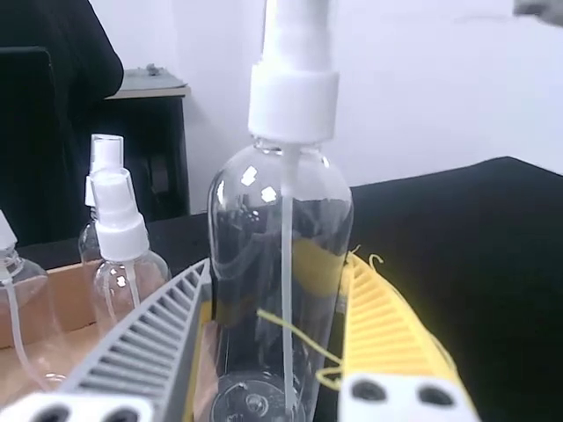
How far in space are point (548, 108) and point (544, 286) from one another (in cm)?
45.9

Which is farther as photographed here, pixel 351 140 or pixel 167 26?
pixel 167 26

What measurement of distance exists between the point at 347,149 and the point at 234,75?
26.66 inches

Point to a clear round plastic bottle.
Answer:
(281, 263)

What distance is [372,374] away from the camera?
7.8cm

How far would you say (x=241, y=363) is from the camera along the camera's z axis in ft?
0.40

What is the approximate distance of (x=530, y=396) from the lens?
0.879 feet

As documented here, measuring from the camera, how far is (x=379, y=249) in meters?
0.45

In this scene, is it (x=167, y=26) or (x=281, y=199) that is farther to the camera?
(x=167, y=26)

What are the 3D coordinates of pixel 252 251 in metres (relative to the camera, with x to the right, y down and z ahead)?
(-0.005, 0.012, 0.107)

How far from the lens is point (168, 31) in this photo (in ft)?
5.03

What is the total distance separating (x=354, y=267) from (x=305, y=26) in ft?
0.23

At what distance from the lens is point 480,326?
13.12 inches

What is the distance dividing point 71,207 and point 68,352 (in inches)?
15.54

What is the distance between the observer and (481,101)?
31.00 inches

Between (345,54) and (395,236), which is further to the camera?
(345,54)

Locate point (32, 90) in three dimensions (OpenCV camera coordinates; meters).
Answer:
(-0.327, -0.157, 0.550)

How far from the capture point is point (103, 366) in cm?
8.3
